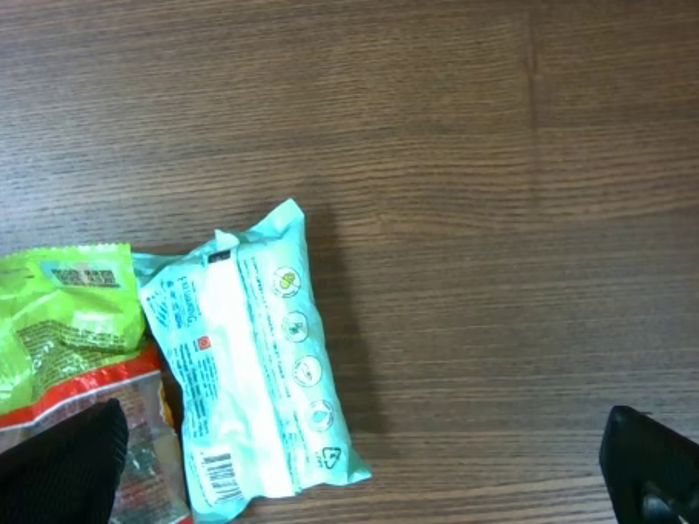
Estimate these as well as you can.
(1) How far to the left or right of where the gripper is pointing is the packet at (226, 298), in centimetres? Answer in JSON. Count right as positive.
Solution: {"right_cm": -5.8}
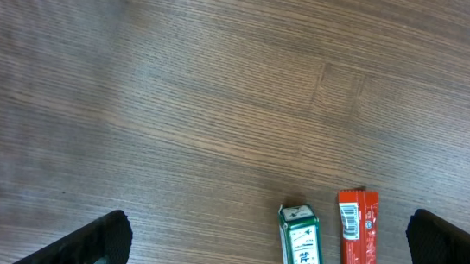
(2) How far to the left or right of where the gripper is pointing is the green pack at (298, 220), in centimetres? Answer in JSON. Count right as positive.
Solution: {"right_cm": 2.3}
